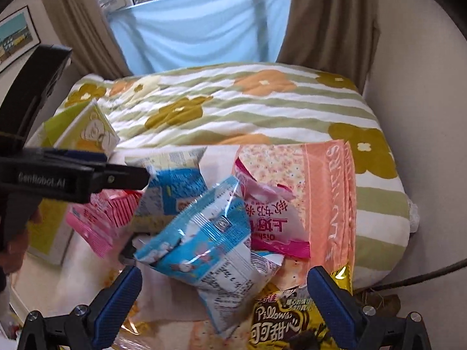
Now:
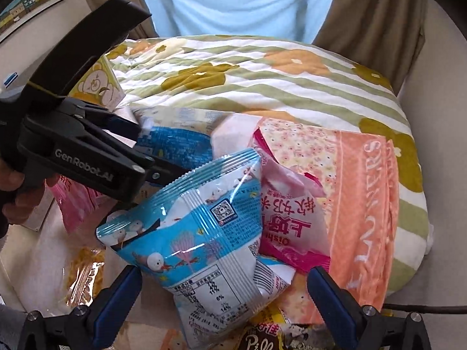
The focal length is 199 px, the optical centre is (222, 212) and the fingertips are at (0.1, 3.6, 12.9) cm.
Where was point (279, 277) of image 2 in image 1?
[271, 261]
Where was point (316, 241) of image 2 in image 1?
[295, 232]
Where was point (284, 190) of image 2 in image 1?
[263, 199]
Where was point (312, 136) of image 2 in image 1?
[282, 153]
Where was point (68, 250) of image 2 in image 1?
[97, 275]
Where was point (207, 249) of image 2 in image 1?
[217, 250]
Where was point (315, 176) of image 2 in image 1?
[287, 185]
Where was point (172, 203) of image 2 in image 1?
[186, 225]
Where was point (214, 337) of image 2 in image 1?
[235, 313]
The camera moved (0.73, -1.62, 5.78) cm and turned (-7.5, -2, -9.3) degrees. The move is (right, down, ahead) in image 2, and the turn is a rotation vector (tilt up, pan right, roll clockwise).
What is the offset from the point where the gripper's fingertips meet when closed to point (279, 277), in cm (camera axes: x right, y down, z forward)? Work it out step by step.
Match in image 1: (271, 261)
Lens distortion: small
Without the rotation = (271, 261) rotated by (7.5, 2, 9.3) degrees = (271, 242)
Parallax in y = 242 - 277 = -35 px
Pixels from centre = 242 - 212 = 30 px
Depth = (focal length * move down - pixels from centre * move ahead) / parallax = (199 * (-1.62) - 30 * 5.78) / (-35) = (-322.38 - 173.4) / (-35) = -495.78 / (-35) = 14.2 cm
Right of the camera: about 4.3 cm
Down from the camera: about 5.0 cm
Offset = (right, down, depth) - fingertips = (4.3, 5.0, 14.2) - (0.1, 3.6, 12.9) = (4.2, 1.4, 1.3) cm
Would closing now pinch that exact spot? maybe
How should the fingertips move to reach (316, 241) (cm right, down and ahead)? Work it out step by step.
Match in image 1: (295, 232)
Lens distortion: small
Without the rotation = (295, 232) rotated by (7.5, 2, 9.3) degrees = (300, 218)
Parallax in y = 218 - 241 = -23 px
Pixels from centre = 218 - 212 = 6 px
Depth = (focal length * move down - pixels from centre * move ahead) / parallax = (199 * (-1.62) - 6 * 5.78) / (-23) = (-322.38 - 34.68) / (-23) = -357.06 / (-23) = 15.5 cm
Right of the camera: about 8.0 cm
Down from the camera: about 2.5 cm
Offset = (right, down, depth) - fingertips = (8.0, 2.5, 15.5) - (0.1, 3.6, 12.9) = (7.9, -1.1, 2.6) cm
Would closing now pinch that exact spot? no
